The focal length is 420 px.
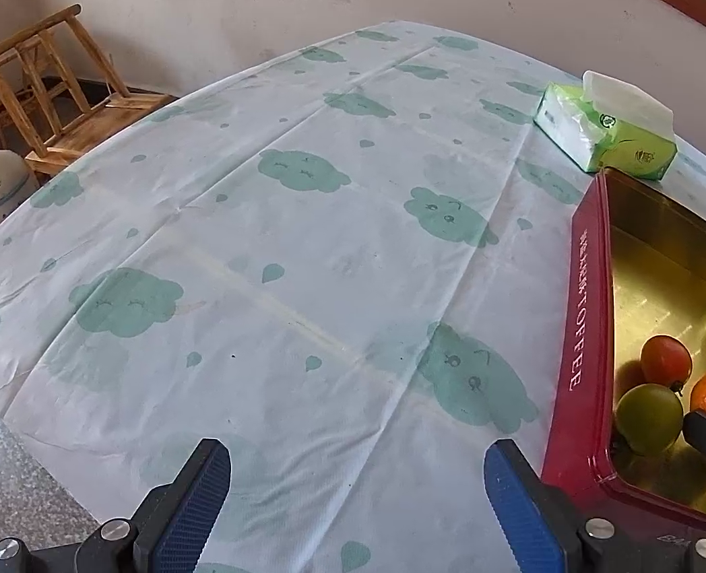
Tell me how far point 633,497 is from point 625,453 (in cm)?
6.7

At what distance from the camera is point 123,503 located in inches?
5.35

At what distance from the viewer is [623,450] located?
16.5 cm

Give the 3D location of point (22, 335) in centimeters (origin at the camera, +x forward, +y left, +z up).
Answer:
(18.0, 18.8, -2.1)

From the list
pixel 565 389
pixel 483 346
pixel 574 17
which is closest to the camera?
pixel 565 389

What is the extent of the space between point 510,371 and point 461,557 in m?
0.09

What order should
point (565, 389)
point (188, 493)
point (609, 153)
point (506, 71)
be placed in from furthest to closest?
1. point (506, 71)
2. point (609, 153)
3. point (565, 389)
4. point (188, 493)

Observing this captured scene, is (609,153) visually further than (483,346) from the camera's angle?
Yes

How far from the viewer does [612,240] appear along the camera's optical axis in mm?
270

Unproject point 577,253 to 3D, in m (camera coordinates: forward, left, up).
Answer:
(0.240, -0.144, 0.025)

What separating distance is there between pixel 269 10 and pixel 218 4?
0.693ft

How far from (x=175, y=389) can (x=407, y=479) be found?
11.0 cm

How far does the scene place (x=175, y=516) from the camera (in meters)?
0.07

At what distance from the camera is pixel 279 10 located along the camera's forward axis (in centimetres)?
96.2

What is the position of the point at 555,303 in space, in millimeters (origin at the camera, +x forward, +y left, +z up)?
(225, -120, -8)

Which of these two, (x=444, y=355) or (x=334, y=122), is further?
(x=334, y=122)

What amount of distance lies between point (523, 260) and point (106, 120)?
47.40 inches

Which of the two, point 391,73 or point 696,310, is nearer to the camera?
point 696,310

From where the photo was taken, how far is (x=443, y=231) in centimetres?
25.4

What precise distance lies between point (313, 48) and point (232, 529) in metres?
0.52

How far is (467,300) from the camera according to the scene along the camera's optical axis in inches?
8.62

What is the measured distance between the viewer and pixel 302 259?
0.747 feet

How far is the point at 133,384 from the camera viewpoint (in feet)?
0.56
